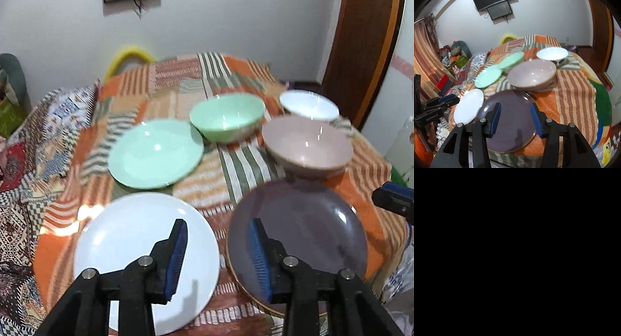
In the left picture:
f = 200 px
farther from camera (point x=145, y=45 vs the patchwork cloth at x=161, y=74) ... point x=145, y=45
point x=269, y=160 depth (from camera) ... 11.5 in
further back: point x=352, y=37 or point x=329, y=78 ... point x=329, y=78
point x=232, y=163 distance from viewpoint ... 12.0 in
distance to point x=200, y=39 minus distance to point x=350, y=139 ... 38.2 in
3D distance between the patchwork cloth at x=161, y=74 and point x=350, y=139 ... 26.2 in
Distance (point x=329, y=78, point x=352, y=37) ... 24.7 in
